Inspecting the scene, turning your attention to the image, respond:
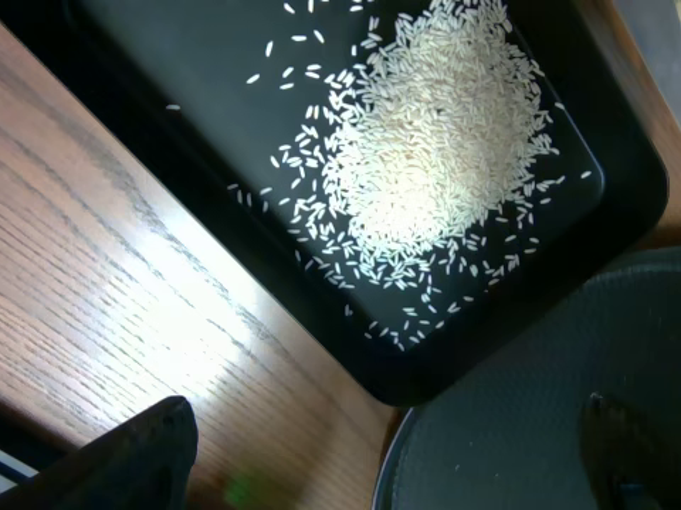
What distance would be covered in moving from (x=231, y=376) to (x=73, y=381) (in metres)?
0.087

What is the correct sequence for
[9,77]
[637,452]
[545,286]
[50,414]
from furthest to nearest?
[50,414], [545,286], [9,77], [637,452]

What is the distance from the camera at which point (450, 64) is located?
0.764ft

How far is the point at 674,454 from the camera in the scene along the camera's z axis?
6.2cm

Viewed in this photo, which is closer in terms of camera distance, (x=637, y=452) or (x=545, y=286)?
(x=637, y=452)

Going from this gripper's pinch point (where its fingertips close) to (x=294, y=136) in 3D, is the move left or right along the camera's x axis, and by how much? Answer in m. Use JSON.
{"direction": "left", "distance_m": 0.033}

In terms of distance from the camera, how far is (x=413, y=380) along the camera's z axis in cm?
27.7

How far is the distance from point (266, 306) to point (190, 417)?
0.171 meters

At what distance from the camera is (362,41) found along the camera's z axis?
0.228 meters

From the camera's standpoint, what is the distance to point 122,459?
0.242 ft

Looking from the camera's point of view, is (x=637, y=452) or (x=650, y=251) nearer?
(x=637, y=452)

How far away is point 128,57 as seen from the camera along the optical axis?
0.227m

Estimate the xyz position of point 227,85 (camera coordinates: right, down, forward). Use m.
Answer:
(-0.054, -0.083, 0.232)

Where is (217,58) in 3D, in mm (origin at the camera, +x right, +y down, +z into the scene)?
(-58, -95, 229)

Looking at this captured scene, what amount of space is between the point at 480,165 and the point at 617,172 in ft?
0.257

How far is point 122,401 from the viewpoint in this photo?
282mm

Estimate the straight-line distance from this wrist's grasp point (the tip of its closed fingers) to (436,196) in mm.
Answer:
177

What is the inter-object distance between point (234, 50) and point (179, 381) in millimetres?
186

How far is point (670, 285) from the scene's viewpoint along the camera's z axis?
27.2 centimetres

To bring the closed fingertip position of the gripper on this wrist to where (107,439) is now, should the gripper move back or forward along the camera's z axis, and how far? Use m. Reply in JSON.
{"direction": "back", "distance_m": 0.019}

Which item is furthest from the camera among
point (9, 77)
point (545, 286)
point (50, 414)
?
point (50, 414)

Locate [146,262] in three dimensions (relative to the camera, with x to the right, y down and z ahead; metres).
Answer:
(-0.102, 0.004, 0.259)

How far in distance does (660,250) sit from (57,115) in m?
0.340

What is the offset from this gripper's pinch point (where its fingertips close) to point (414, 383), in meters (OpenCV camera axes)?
(0.036, 0.044, 0.181)

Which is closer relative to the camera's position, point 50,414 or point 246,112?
point 246,112

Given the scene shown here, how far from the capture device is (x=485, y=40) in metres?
0.230

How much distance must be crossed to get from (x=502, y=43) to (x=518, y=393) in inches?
8.33
